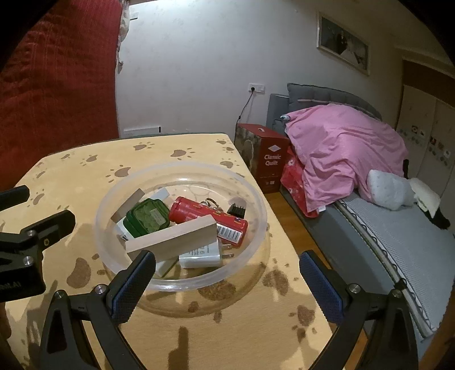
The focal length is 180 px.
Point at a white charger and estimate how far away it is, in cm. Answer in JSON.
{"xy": [207, 256], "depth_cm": 17.0}
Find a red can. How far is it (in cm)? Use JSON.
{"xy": [231, 228], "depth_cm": 19.1}
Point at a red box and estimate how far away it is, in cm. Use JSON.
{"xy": [261, 147], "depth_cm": 128.5}
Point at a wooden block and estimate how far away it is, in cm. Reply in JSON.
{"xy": [171, 242], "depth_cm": 15.1}
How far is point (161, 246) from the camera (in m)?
0.148
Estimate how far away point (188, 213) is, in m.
0.196
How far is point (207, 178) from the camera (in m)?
0.315
